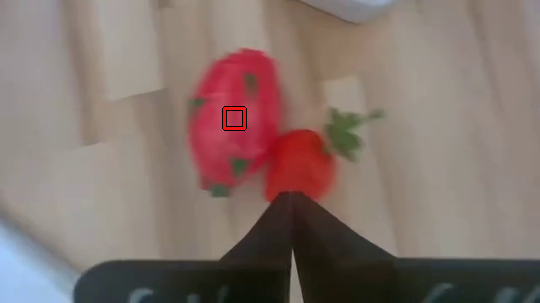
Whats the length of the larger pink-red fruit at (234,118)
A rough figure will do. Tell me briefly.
6 centimetres.
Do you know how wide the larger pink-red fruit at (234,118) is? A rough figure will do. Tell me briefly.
Around 4 centimetres across.
